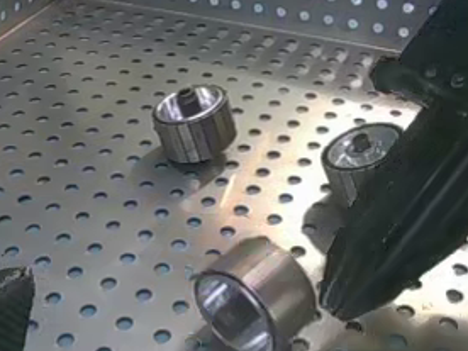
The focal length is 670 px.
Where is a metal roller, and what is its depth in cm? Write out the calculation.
Location: (194, 117)
Endpoints: (160, 136), (231, 112)
Span in the image = √((231 − 160)² + (136 − 112)²) = 75 px
Physical span ≈ 3.3 cm
Depth = focal length × physical span ÷ span in the image = 670 × 3.3 ÷ 75 = 29.5 cm
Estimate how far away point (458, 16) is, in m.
0.189
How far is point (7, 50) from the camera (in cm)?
40.0
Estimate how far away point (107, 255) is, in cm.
26.1
